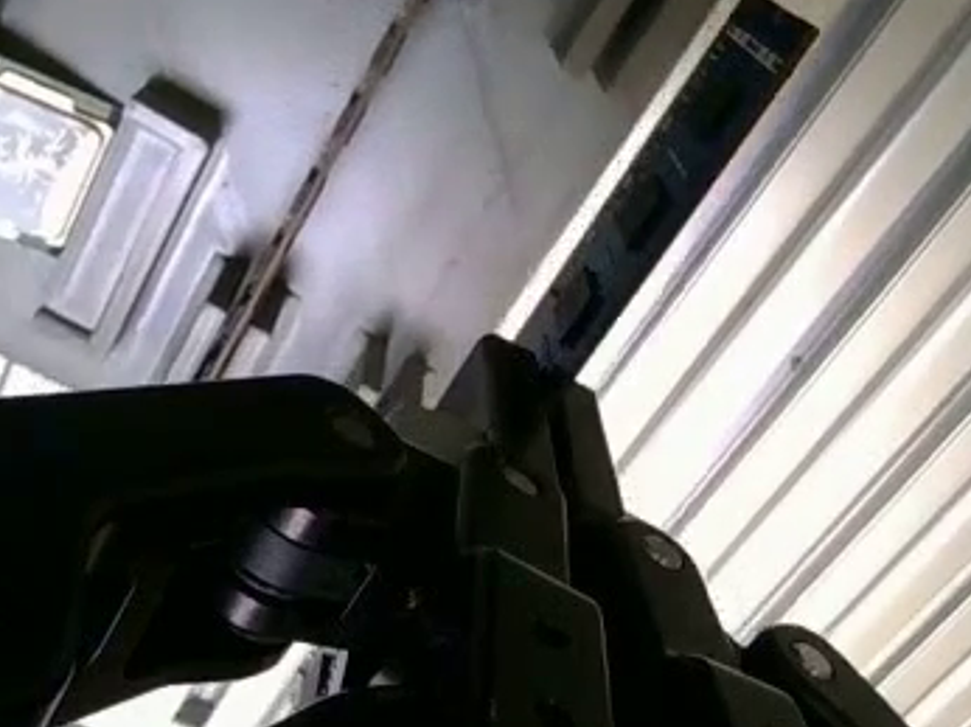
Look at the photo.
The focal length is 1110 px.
the ram at (666, 172) len (cm): 5
the ram at (666, 172) depth value (cm): 14
